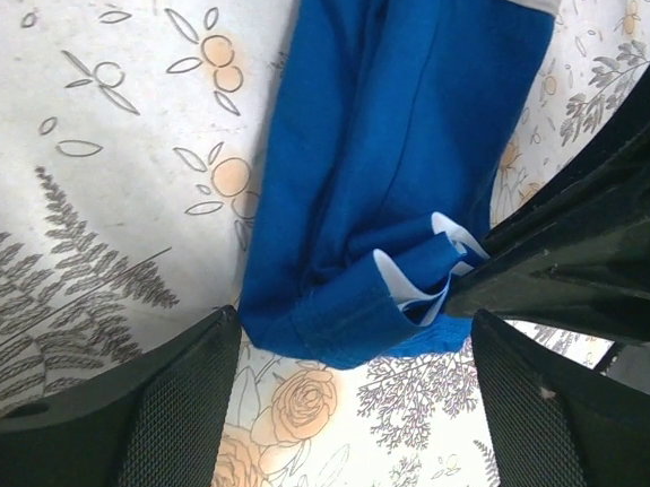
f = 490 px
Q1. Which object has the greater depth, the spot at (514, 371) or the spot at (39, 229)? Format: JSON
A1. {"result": "spot at (39, 229)"}

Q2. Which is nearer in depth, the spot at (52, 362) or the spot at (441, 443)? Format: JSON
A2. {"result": "spot at (52, 362)"}

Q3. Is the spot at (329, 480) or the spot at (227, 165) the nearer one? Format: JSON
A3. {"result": "spot at (227, 165)"}

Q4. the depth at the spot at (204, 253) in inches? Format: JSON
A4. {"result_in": 5.8}

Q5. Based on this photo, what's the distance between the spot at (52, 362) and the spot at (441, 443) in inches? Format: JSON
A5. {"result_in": 6.2}

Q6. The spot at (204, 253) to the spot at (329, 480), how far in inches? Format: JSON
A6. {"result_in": 3.9}

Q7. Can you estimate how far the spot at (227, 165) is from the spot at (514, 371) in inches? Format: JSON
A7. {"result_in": 3.9}

